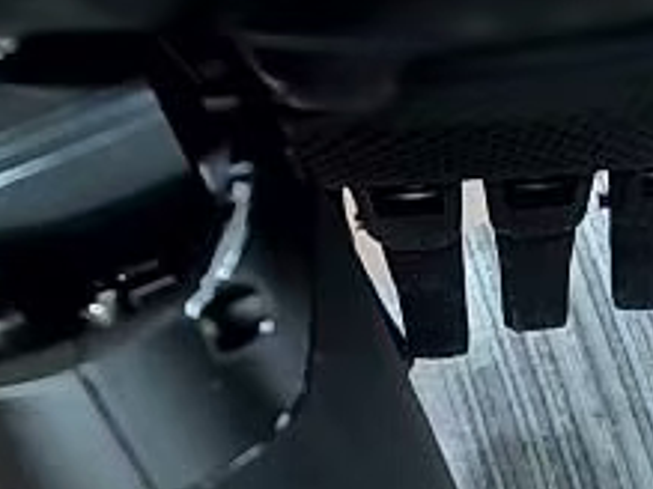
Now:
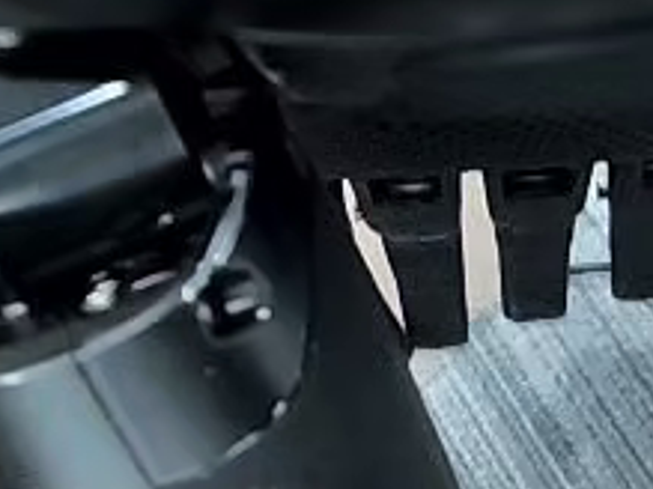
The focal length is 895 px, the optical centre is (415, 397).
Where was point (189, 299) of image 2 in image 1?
moved
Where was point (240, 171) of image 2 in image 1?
on the gripper
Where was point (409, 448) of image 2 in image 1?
on the gripper
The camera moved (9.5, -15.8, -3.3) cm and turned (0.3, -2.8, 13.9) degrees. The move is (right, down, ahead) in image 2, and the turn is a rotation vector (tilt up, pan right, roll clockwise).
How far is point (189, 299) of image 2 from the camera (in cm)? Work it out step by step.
Same point in image 1: it moved, so can't triangulate
Estimated depth ~ 5.7 cm
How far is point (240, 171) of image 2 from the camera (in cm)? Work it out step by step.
Same point in image 1: it moves with the camera, so can't triangulate
Estimated depth ~ 6.0 cm
